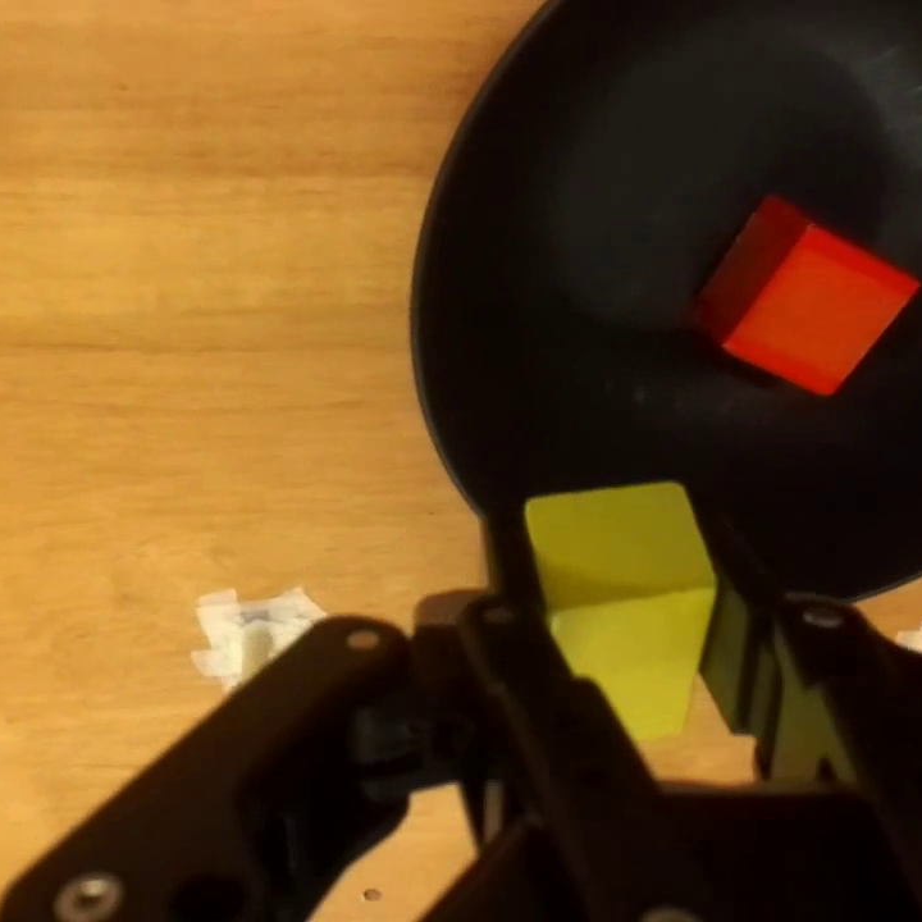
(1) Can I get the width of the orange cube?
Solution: 4.4 centimeters
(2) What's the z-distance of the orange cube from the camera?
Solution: 23.3 centimeters
